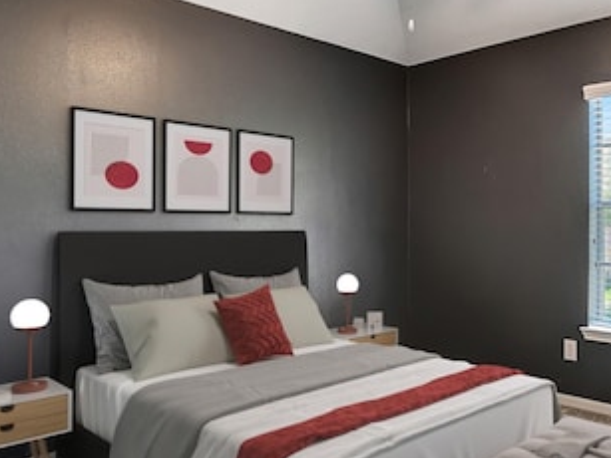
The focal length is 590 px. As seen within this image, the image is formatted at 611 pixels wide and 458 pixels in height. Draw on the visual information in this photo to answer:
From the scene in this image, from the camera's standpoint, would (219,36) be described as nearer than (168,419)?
No

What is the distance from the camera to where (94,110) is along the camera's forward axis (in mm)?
3636

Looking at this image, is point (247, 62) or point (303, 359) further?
point (247, 62)

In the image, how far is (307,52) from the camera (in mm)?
4561

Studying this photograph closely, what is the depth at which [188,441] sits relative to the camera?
238cm

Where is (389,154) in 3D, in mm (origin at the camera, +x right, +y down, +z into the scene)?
(758, -659, 5125)

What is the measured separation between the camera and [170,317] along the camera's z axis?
329 centimetres

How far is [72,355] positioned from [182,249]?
840mm

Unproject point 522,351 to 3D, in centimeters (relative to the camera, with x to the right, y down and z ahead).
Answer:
(169, 95, 437)

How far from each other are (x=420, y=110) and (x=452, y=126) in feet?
1.31

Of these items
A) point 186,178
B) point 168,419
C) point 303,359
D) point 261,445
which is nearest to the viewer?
point 261,445

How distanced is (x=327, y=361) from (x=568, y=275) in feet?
6.66

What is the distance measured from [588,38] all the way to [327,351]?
281 cm

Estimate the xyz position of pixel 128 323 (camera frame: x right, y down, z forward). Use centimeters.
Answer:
(-90, 50, 331)

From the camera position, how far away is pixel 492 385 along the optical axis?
2.73m

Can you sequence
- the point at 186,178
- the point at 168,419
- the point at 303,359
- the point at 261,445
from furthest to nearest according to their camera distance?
the point at 186,178
the point at 303,359
the point at 168,419
the point at 261,445

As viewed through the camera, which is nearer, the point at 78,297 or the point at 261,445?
the point at 261,445

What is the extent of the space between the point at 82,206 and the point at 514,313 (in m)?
3.10

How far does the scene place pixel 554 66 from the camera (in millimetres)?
4112

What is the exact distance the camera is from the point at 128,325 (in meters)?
3.30

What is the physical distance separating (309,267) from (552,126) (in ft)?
6.99

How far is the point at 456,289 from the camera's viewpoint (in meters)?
4.87

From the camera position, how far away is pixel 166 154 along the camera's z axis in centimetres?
389
